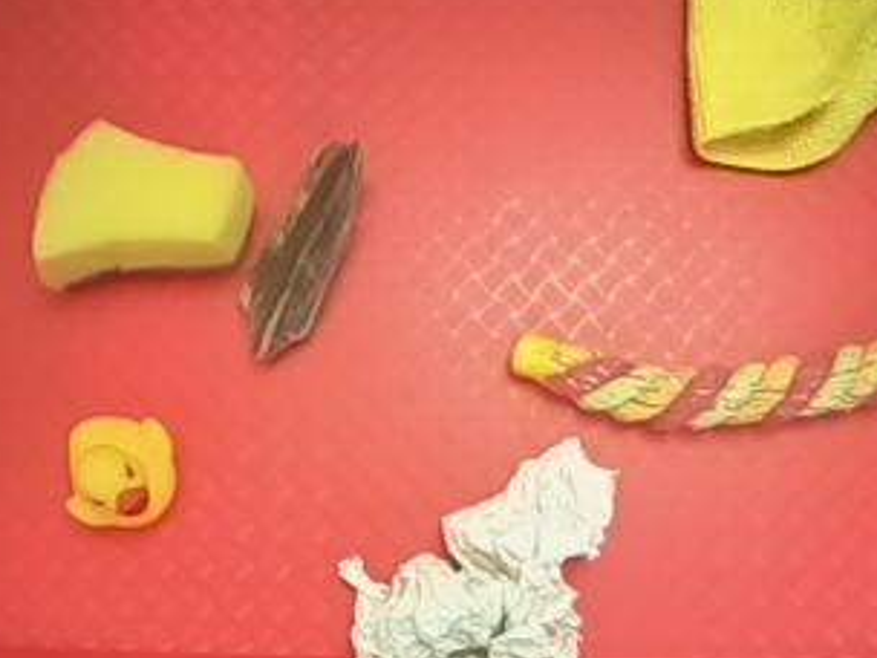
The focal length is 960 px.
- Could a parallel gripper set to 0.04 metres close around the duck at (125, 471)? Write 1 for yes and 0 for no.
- 1
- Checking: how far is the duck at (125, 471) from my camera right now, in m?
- ~0.274 metres
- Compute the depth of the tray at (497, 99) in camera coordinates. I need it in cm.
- ~29.6 centimetres
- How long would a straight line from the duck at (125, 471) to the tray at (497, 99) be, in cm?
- ~16.0 centimetres
